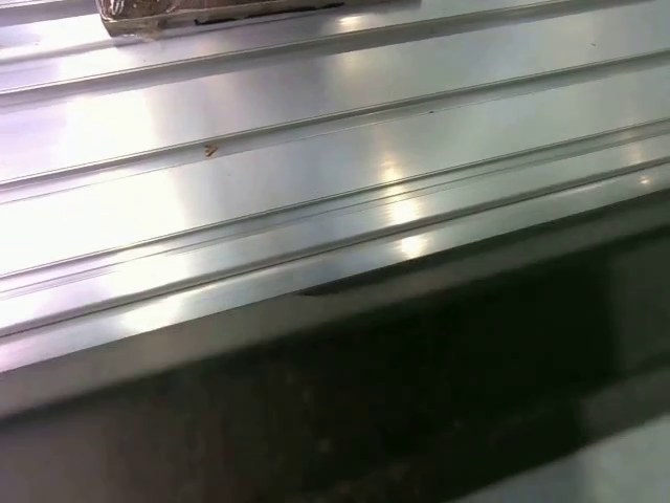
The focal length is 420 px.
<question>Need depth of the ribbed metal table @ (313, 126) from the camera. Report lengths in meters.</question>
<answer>0.204</answer>
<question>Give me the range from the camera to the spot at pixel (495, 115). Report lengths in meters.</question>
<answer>0.218</answer>
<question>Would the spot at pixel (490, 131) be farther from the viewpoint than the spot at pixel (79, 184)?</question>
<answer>Yes</answer>
